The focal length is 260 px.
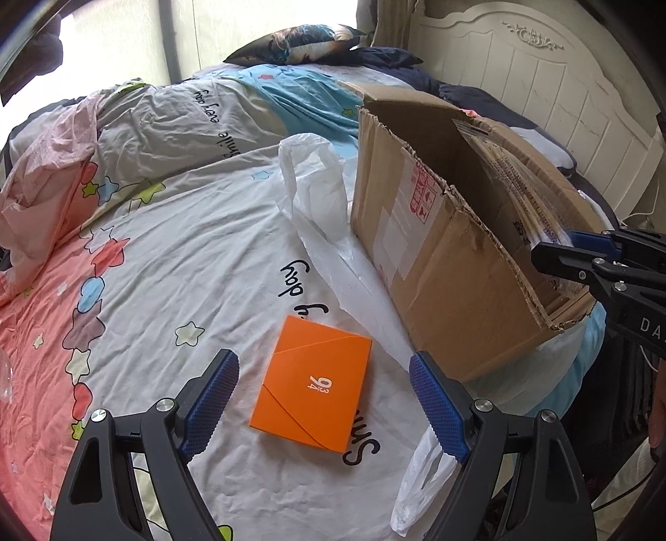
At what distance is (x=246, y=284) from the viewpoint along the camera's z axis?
26.9 centimetres

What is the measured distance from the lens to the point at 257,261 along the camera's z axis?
28.7 centimetres

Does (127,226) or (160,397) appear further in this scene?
(127,226)

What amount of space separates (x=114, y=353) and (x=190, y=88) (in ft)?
1.728

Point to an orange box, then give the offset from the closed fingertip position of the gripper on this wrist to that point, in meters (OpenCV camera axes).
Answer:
(314,387), offset (-0.006, 0.045, 0.058)

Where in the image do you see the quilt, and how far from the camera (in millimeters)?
[187, 250], 295 millimeters

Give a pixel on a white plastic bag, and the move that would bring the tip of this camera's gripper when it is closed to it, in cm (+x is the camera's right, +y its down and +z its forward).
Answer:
(316, 196), offset (-0.8, -14.2, 16.6)

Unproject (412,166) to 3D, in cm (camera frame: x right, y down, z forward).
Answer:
(5.8, -7.7, 14.6)

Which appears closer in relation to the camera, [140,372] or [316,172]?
[140,372]

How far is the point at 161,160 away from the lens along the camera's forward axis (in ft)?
1.172

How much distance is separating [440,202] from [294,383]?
16.4 centimetres

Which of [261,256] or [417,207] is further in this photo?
[261,256]

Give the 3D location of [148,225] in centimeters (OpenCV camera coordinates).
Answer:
(-27.4, -9.4, 32.6)

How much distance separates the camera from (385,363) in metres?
0.226

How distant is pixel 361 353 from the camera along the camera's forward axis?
0.208 meters

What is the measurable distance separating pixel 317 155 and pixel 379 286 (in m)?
0.170

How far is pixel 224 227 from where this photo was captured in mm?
317

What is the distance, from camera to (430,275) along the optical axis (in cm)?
17.1

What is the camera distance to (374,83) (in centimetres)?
49.5

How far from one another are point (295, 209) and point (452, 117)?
22.7 centimetres
